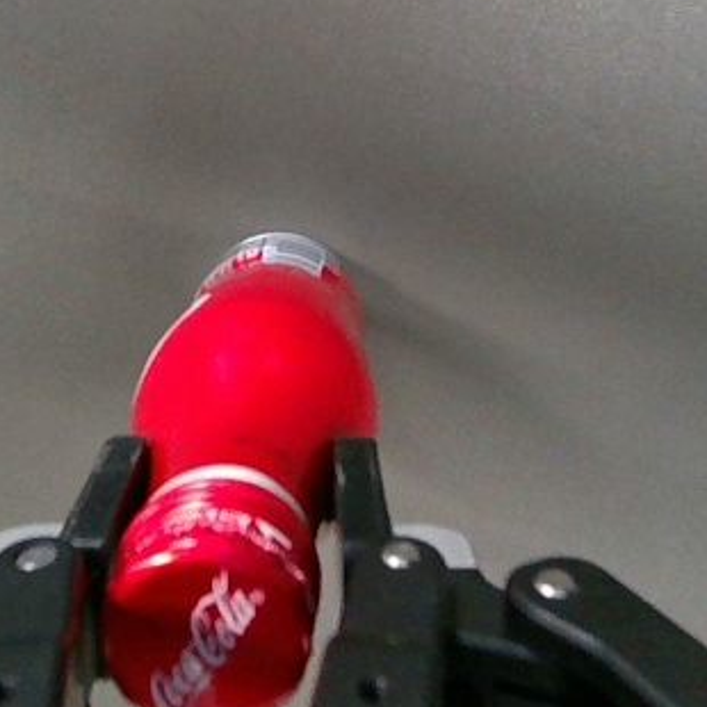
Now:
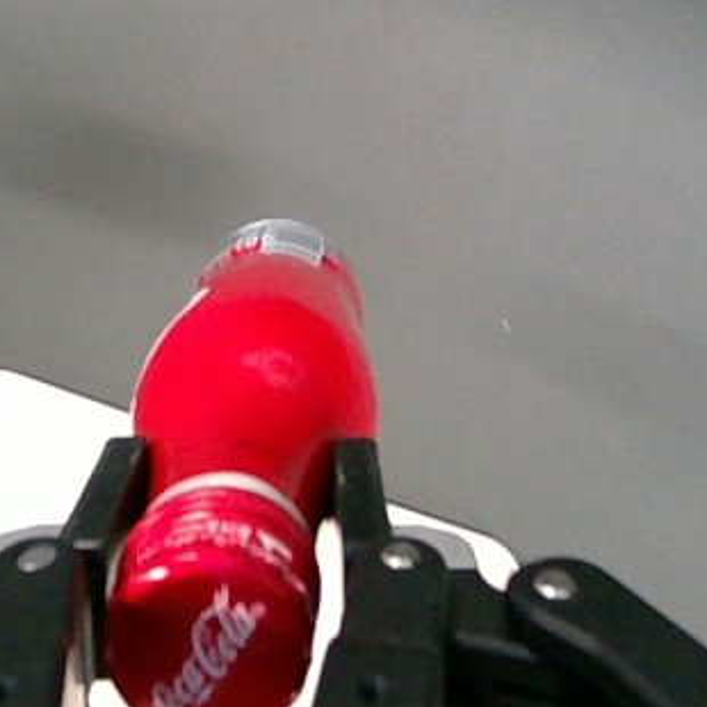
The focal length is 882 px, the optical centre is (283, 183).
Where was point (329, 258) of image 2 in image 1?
moved
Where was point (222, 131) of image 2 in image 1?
hidden
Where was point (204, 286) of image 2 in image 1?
moved
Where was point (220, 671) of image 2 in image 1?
moved
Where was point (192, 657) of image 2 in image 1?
moved
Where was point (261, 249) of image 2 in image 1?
moved
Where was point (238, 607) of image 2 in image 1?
moved
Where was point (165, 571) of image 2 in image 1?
moved
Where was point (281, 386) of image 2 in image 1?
moved
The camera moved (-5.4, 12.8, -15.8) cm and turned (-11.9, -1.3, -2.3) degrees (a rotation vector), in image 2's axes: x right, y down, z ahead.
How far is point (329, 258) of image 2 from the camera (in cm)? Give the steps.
In image 1: it moved, so can't triangulate
Estimated depth ~ 22.6 cm
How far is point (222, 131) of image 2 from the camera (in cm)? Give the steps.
In image 1: hidden, so can't triangulate
Estimated depth ~ 48.9 cm
